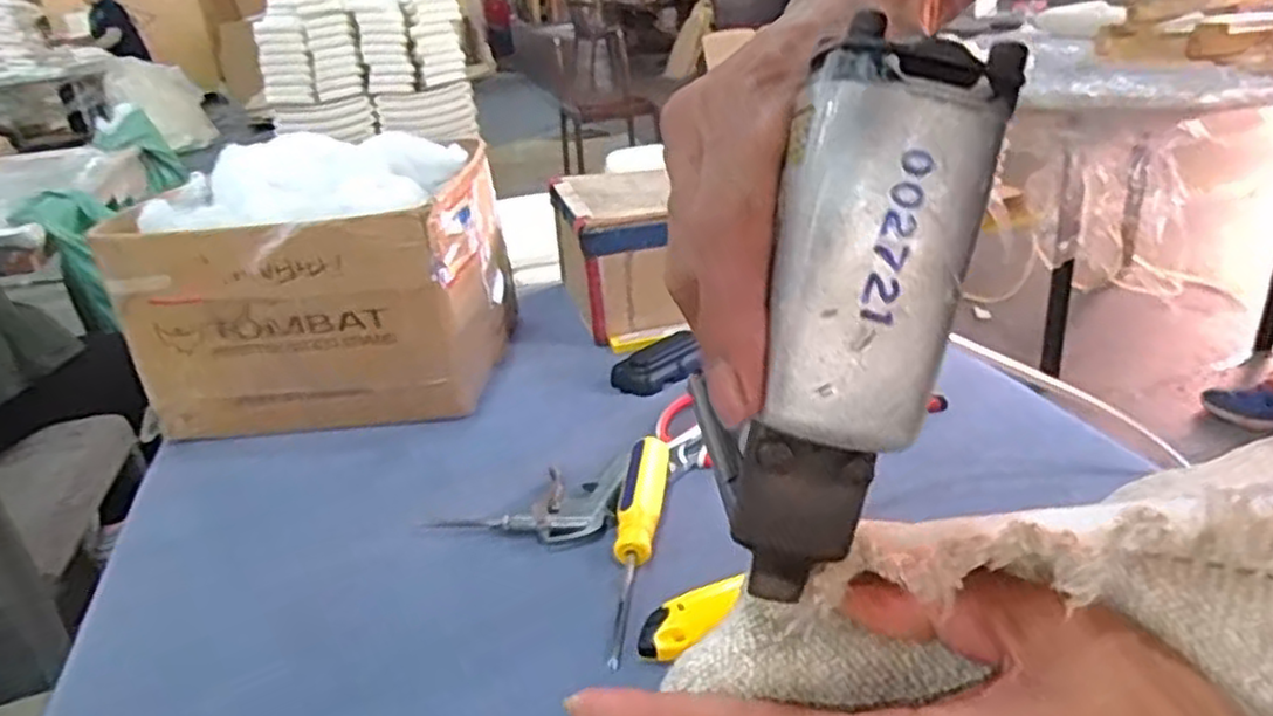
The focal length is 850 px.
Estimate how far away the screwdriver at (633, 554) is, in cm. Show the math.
Opposite edges: (658, 437), (608, 665)
Actual size across the line of sight ~ 15.4 cm
Apparent size = sqrt((658 - 608)**2 + (665 - 437)**2) = 233 px
Depth = focal length * actual size / apparent size = 850 * 15.4 / 233 = 56.2 cm
